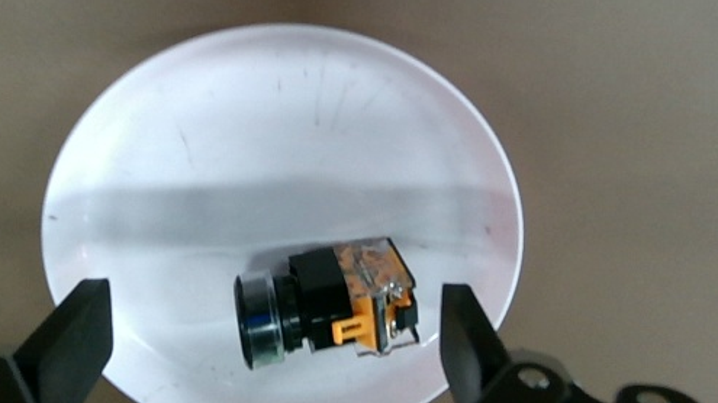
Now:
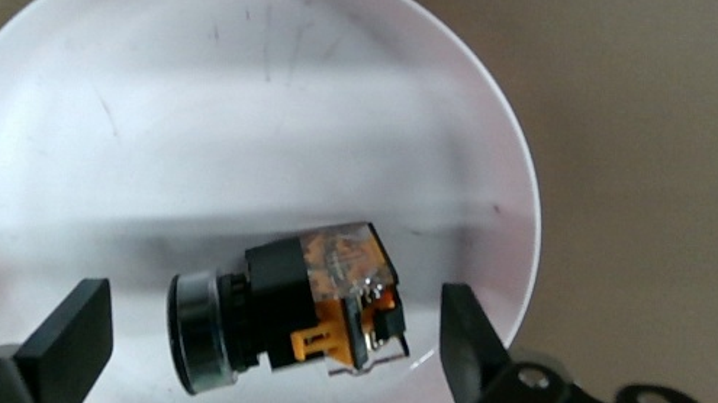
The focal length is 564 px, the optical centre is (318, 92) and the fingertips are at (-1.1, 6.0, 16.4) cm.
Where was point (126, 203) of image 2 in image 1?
[194, 215]
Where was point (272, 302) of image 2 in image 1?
[317, 298]
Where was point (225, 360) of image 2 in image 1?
[281, 342]
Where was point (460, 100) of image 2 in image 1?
[464, 144]
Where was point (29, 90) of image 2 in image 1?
[123, 124]
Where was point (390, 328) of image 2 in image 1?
[407, 321]
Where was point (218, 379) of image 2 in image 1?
[273, 357]
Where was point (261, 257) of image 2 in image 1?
[304, 263]
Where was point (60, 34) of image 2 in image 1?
[153, 82]
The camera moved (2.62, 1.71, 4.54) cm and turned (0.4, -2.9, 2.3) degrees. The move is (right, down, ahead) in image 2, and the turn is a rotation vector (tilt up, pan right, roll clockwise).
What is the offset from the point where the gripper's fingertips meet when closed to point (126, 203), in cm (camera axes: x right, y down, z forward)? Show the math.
Match in image 1: (194, 215)
Lens distortion: small
With the camera's turn undone = (194, 215) rotated by (-0.4, 2.9, -2.3) degrees = (228, 222)
Shift in x = 228 - 126 = 102 px
Pixels from centre = 228 - 318 = -90 px
Depth = (focal length * move right - pixels from centre * move ahead) / shift = (564 * 2.62 - (-90) * 4.54) / 102 = (1477.68 - (-408.6)) / 102 = 1886.28 / 102 = 18.5 cm
Right of the camera = (x - centre x) * depth / focal length = (126 - 318) * 18.5 / 564 = -6.3 cm
Down from the camera = (y - centre y) * depth / focal length = (203 - 92) * 18.5 / 564 = 3.6 cm
Offset = (right, down, depth) - fingertips = (-6.3, 3.6, 18.5) - (-1.1, 6.0, 16.4) = (-5.2, -2.4, 2.1) cm
Would the fingertips close on that exact spot? no
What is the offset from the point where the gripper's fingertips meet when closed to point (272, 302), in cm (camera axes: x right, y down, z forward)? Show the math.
Match in image 1: (317, 298)
Lens distortion: small
With the camera's turn undone = (317, 298) rotated by (-0.4, 2.9, -2.3) degrees = (354, 302)
Shift in x = 354 - 272 = 82 px
Pixels from centre = 354 - 318 = 36 px
Depth = (focal length * move right - pixels from centre * move ahead) / shift = (564 * 2.62 - 36 * 4.54) / 82 = (1477.68 - 163.44) / 82 = 1314.24 / 82 = 16.0 cm
Right of the camera = (x - centre x) * depth / focal length = (272 - 318) * 16.0 / 564 = -1.3 cm
Down from the camera = (y - centre y) * depth / focal length = (302 - 92) * 16.0 / 564 = 6.0 cm
Offset = (right, down, depth) - fingertips = (-1.3, 6.0, 16.0) - (-1.1, 6.0, 16.4) = (-0.2, 0.0, -0.4) cm
Would the fingertips close on that exact spot? yes
